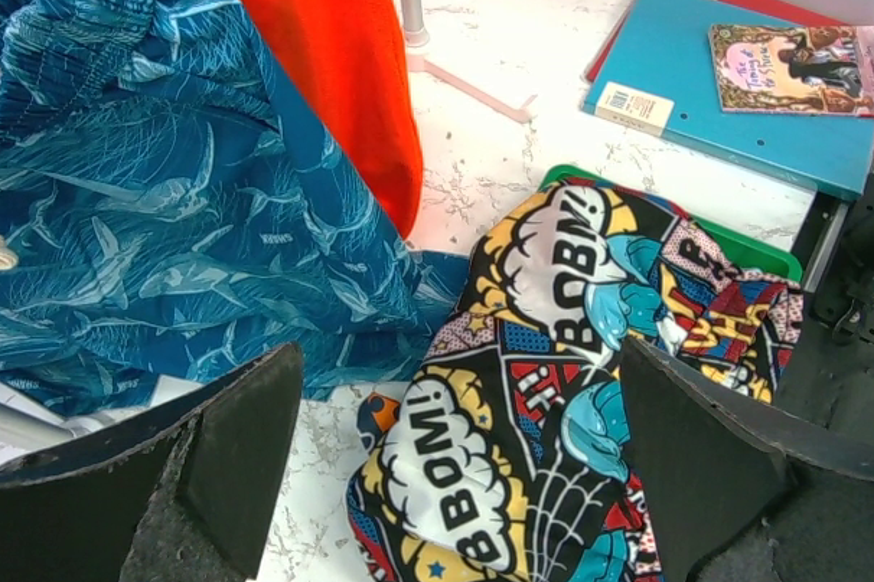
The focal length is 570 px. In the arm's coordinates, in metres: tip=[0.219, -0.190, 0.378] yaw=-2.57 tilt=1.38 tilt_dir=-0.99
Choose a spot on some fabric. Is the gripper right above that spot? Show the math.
Fabric: at (496, 504)
Going straight down, the gripper lands at: (483, 495)
Error right in the picture ~ 0.009 m
Error up in the picture ~ -0.005 m
Picture right, in the arm's axes = (cos(yaw), sin(yaw)) = (cos(-2.57), sin(-2.57)) = (-0.841, -0.541)
Picture up, in the arm's axes = (-sin(yaw), cos(yaw)) = (0.541, -0.841)
Move = error right * picture right + error up * picture up = 0.009 * (-0.841, -0.541) + (-0.005) * (0.541, -0.841) = (-0.010, -0.001) m
Goal = tip + move = (0.219, -0.190) + (-0.010, -0.001) = (0.209, -0.191) m
Length of the move = sqrt((-0.010)**2 + (-0.001)**2) = 0.010 m
Lined up (within 0.02 m)? 0.010 < 0.02, so yes
